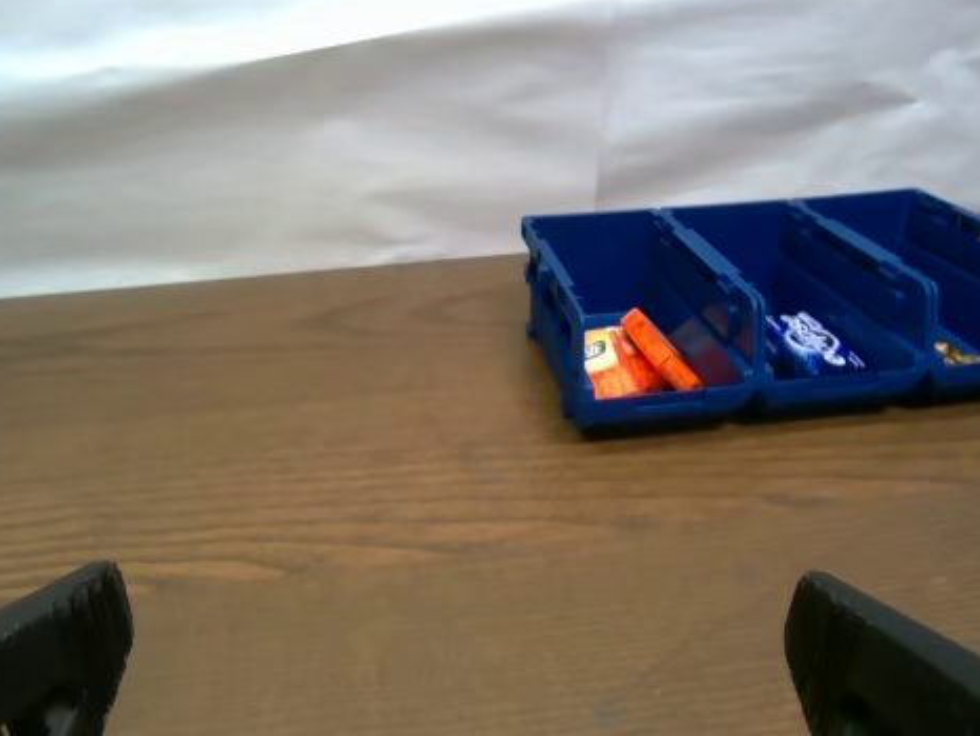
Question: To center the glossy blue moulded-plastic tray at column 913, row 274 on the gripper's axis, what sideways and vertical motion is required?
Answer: 24.2 cm right, then 5.2 cm down.

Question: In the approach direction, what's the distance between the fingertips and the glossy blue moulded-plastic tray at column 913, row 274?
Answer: 30.4 cm.

